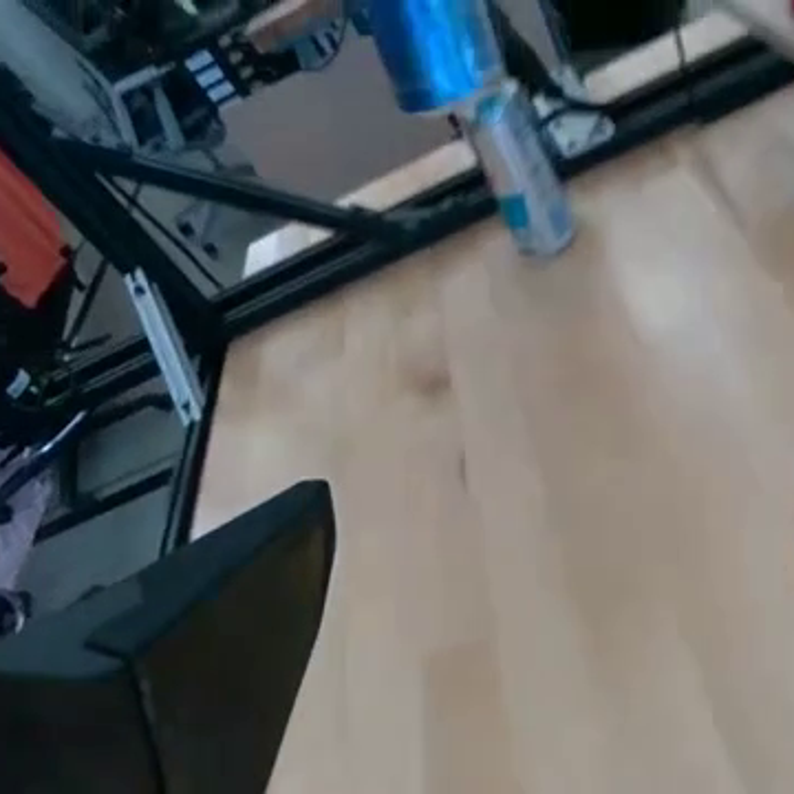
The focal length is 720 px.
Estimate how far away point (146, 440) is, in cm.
223.4
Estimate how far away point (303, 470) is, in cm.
55.0
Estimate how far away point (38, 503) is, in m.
2.211
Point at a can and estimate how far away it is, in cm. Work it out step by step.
Position in the image: (503, 131)
Endpoints: (488, 93), (555, 254)
Size in the image = √((555 - 488)² + (254 - 93)²) = 174 px
Real size ≈ 13.5 cm
Distance from the camera = focal length × real size / size in the image = 720 × 13.5 / 174 = 55.9 cm
